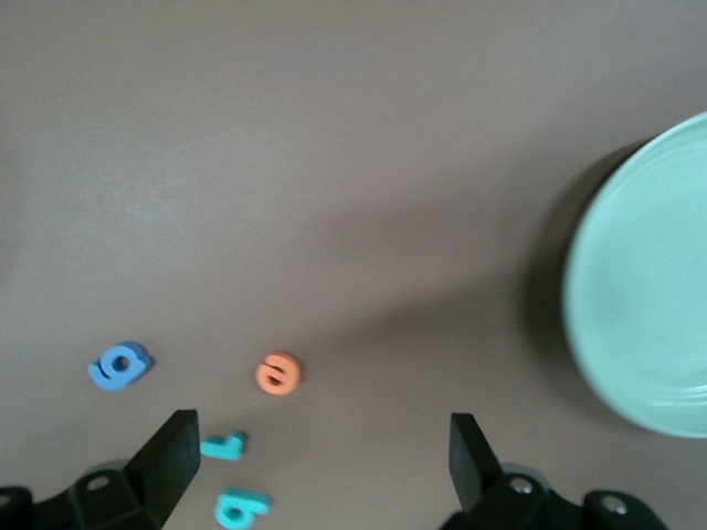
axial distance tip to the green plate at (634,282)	105 millimeters
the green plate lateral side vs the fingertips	right
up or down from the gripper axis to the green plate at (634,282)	up
